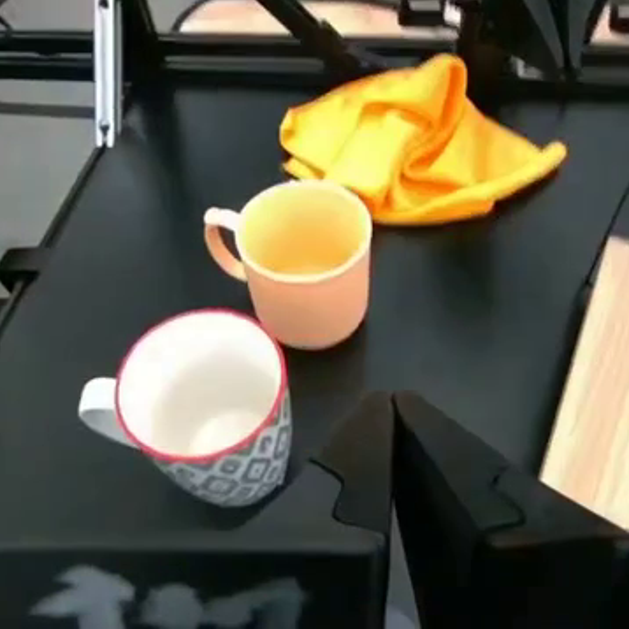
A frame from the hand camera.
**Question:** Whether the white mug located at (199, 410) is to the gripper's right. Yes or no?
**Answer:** No.

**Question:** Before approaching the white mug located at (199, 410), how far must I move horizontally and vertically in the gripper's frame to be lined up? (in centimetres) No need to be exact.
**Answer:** left by 8 and down by 9

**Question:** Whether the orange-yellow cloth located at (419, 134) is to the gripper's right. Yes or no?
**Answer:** Yes.

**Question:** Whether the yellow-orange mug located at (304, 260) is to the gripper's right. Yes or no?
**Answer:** No.

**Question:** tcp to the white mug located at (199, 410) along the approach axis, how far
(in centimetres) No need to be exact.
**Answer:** 15

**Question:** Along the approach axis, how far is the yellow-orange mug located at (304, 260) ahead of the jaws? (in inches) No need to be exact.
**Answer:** 12

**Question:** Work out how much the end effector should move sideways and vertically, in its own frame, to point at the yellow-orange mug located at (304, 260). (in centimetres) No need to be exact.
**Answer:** left by 3 and down by 5

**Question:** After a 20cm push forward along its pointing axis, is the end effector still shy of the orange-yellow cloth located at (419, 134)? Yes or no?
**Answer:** Yes.

